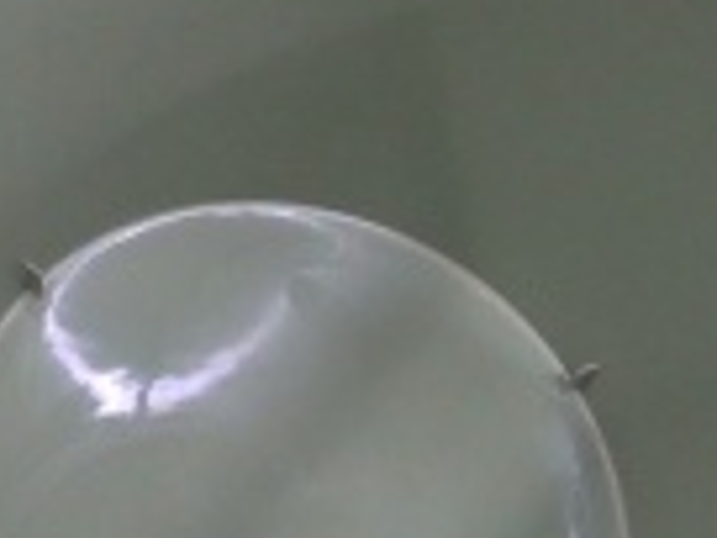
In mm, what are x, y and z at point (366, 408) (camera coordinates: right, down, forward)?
(1, 24, 204)

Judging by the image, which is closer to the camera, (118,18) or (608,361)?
(118,18)

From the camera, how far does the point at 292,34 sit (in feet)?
0.664

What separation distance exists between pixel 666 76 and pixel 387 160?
49 mm

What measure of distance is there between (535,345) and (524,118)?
0.135 feet

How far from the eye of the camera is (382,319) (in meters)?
0.212

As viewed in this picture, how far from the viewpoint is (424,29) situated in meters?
0.207

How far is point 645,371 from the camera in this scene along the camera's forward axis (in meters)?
0.210

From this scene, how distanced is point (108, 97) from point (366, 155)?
5.0 cm

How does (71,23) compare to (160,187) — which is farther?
(160,187)

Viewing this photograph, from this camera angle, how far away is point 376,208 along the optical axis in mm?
218

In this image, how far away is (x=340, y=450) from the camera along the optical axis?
20.0 cm

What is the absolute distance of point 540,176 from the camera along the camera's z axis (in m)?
0.215

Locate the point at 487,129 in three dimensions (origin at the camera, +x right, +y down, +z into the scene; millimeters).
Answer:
(22, -25, 214)

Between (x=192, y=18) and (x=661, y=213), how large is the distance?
3.43 inches

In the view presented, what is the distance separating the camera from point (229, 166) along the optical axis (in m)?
0.208

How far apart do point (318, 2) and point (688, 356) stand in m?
0.086

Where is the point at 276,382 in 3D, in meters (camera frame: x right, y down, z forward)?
(-0.015, 0.020, 0.201)

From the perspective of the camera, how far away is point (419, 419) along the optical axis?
8.11 inches
